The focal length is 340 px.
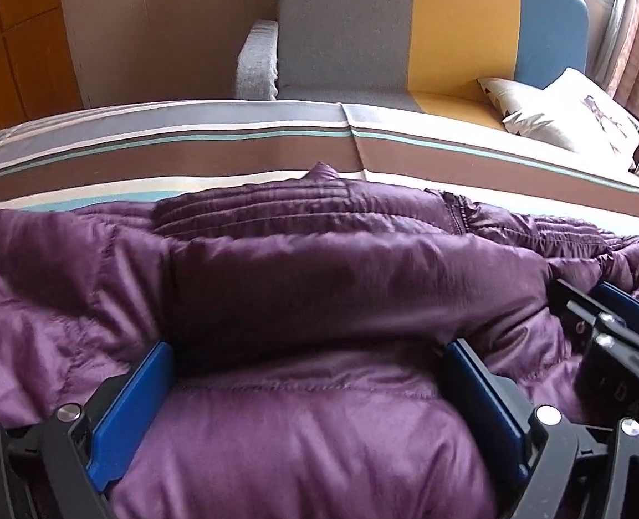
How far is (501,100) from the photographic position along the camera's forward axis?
75.6 cm

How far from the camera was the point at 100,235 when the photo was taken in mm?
117

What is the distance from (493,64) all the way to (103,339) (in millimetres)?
1140

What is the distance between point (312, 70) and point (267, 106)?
65.1 centimetres

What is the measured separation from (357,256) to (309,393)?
0.04 meters

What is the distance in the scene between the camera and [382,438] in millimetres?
78

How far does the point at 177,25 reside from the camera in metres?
0.97

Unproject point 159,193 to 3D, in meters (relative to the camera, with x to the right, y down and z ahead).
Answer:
(-0.107, -0.044, 0.208)

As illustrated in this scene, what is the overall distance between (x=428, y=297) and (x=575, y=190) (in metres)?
0.30

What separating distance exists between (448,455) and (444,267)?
0.06m

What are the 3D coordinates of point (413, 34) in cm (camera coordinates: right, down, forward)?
(26.9, -62.5, 77.5)

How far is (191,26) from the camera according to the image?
3.216 feet

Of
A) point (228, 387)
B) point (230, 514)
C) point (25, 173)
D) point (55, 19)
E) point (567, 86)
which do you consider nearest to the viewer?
point (230, 514)

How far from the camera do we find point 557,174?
292 millimetres

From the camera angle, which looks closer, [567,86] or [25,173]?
[25,173]

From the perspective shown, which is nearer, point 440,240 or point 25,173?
point 440,240

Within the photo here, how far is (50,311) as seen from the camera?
0.344ft

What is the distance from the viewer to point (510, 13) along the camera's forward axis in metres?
0.72

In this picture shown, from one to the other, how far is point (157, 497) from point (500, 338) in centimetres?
11.7

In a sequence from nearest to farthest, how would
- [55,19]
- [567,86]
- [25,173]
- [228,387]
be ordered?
[228,387] → [25,173] → [567,86] → [55,19]

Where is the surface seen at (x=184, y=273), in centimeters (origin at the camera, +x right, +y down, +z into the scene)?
(-4.6, 0.5, 10.9)

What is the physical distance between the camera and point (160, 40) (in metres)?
1.00

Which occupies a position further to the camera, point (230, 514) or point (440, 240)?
point (440, 240)
